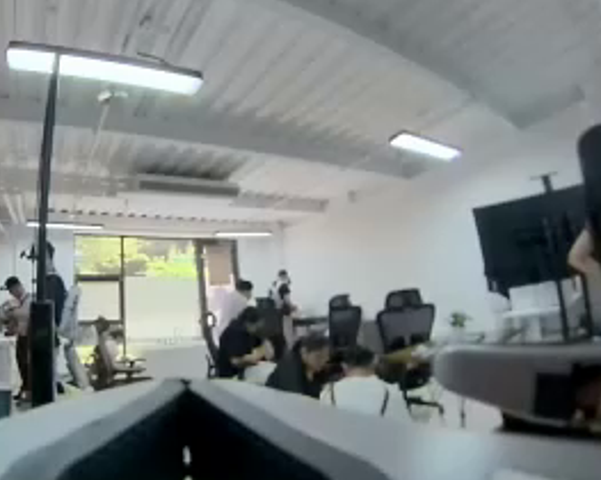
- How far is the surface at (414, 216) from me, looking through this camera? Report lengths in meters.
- approximately 4.41 m
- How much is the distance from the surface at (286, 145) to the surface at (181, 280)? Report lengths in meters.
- approximately 1.96 m
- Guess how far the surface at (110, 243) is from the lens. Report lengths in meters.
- approximately 3.39 m
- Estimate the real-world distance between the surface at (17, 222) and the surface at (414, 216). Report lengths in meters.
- approximately 4.64 m
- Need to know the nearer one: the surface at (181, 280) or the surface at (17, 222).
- the surface at (17, 222)
